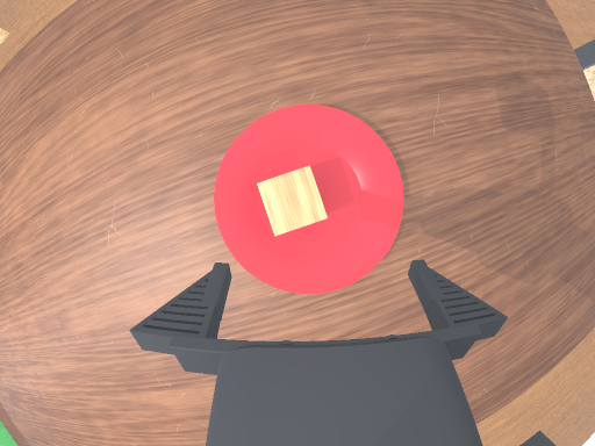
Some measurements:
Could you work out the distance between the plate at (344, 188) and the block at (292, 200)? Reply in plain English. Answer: The plate at (344, 188) and the block at (292, 200) sit about 70 millimeters from each other.
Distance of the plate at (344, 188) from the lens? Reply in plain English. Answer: Looking through the camera, the plate at (344, 188) is about 264 millimeters away.
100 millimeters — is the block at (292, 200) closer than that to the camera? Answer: no
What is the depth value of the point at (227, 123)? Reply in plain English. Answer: Relative to the camera, the point at (227, 123) sits at a depth of 262 millimeters.
